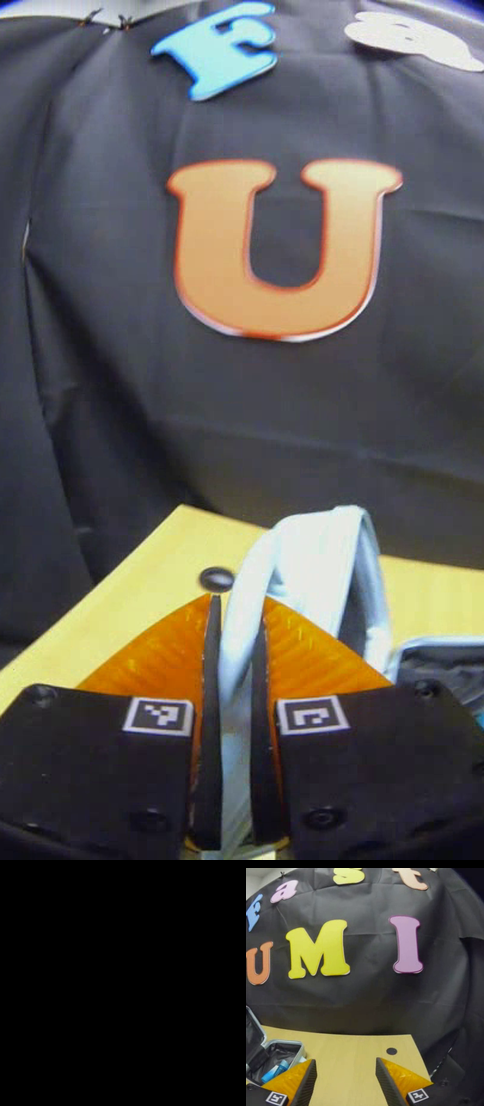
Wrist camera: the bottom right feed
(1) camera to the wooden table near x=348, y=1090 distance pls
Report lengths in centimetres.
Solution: 33.8 centimetres
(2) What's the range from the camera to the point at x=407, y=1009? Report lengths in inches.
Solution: 27.2 inches
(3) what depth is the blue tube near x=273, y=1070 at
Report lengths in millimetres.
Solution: 364 millimetres
